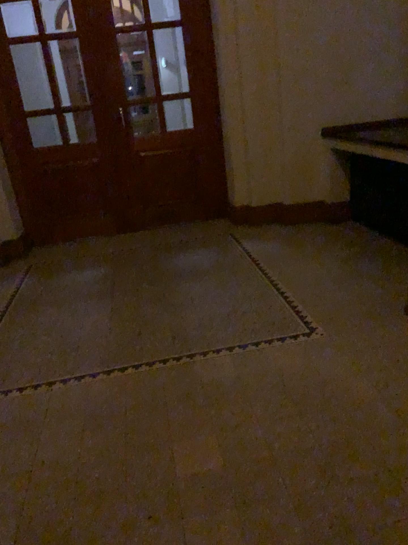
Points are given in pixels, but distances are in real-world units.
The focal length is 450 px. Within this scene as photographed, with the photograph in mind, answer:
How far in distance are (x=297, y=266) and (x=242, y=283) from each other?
54 centimetres

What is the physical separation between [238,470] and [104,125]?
4125 mm

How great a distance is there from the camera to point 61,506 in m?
1.73

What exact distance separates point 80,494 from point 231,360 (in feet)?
3.56

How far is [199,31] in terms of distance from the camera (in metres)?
4.74

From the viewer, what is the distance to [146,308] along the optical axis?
3322 mm

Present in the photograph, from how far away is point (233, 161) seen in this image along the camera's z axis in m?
4.93

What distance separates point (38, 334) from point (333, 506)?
7.31 ft

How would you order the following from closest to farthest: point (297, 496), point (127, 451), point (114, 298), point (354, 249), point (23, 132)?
1. point (297, 496)
2. point (127, 451)
3. point (114, 298)
4. point (354, 249)
5. point (23, 132)

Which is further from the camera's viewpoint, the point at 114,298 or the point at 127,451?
the point at 114,298

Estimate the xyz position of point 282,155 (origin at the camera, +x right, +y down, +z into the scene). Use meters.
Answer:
(0.83, -1.16, 4.74)

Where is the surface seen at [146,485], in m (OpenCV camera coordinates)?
(-0.22, 0.86, 1.78)

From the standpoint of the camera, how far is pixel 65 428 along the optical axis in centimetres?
216

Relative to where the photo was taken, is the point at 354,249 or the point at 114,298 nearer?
the point at 114,298

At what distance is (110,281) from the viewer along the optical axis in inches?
155

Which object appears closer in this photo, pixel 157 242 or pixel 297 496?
pixel 297 496

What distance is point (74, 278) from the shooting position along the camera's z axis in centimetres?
408

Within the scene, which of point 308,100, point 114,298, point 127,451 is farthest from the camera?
point 308,100

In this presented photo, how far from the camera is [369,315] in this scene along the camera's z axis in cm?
285

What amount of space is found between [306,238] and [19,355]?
2840 millimetres

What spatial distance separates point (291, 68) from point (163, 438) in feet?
12.3

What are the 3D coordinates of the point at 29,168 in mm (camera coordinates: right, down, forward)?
(-1894, -1073, 4949)

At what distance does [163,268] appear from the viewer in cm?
408
